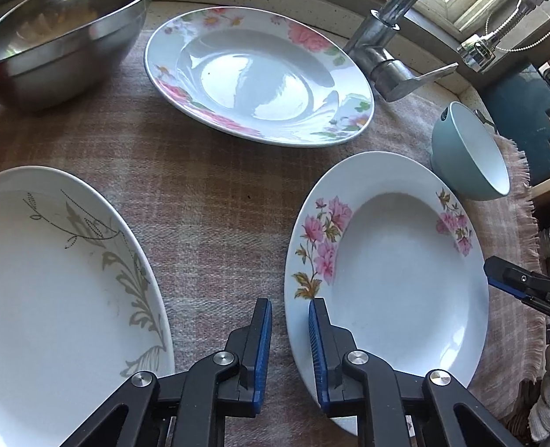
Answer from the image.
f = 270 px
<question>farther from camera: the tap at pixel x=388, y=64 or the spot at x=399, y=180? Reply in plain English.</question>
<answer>Of the tap at pixel x=388, y=64 and the spot at x=399, y=180, the more distant from the viewpoint is the tap at pixel x=388, y=64.</answer>
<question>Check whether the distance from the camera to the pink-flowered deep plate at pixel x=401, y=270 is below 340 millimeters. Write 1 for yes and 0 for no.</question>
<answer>1</answer>
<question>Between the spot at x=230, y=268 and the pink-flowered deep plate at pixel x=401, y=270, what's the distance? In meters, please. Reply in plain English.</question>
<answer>The real-world distance between the spot at x=230, y=268 and the pink-flowered deep plate at pixel x=401, y=270 is approximately 0.120 meters.</answer>
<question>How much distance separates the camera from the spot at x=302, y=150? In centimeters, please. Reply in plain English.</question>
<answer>Along the camera's viewing axis, the spot at x=302, y=150 is 19.2 centimeters out.</answer>
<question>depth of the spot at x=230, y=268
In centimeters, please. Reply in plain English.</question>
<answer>The spot at x=230, y=268 sits 14.6 centimeters from the camera.</answer>
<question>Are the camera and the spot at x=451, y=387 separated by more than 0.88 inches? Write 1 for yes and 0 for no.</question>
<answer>1</answer>
